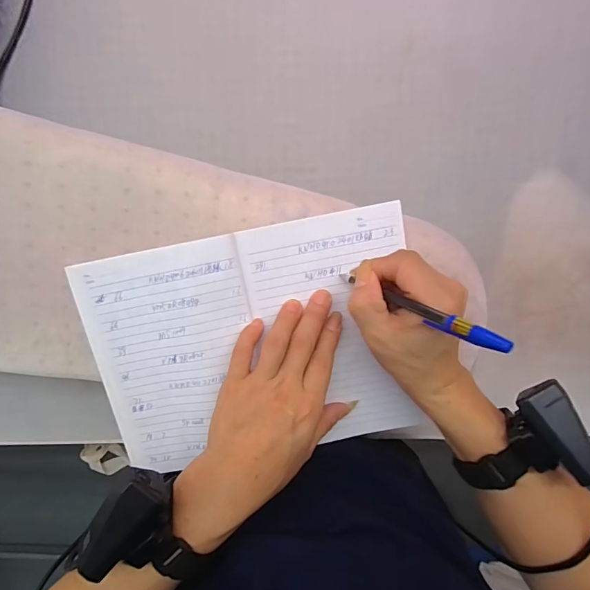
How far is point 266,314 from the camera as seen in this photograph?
0.355 meters

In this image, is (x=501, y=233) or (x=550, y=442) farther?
(x=501, y=233)

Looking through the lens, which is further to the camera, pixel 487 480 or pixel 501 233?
pixel 501 233

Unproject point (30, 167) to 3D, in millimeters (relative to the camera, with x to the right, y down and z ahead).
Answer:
(-219, -103, 331)

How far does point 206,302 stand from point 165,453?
0.158 metres

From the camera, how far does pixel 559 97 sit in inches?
21.58

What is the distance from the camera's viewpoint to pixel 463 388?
316 millimetres

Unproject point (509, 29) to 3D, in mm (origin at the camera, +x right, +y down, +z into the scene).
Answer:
(251, -310, 532)

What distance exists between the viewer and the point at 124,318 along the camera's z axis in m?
0.344

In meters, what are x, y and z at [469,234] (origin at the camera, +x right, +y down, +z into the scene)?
(0.220, -0.074, 0.540)

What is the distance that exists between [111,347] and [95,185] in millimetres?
137

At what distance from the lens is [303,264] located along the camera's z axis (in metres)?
0.354

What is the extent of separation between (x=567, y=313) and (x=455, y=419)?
1.132ft

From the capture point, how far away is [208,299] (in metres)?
0.339

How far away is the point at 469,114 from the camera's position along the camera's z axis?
0.537 metres

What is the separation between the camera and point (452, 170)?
538mm

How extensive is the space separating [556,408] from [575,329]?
325 mm

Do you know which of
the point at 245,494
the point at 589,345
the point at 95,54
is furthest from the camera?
the point at 589,345

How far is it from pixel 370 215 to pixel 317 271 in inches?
2.53

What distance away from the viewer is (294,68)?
51.8 centimetres

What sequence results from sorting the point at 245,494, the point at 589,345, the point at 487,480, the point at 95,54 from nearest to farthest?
the point at 245,494, the point at 487,480, the point at 95,54, the point at 589,345

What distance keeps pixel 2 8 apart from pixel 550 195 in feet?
2.285

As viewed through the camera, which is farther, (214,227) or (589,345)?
(589,345)
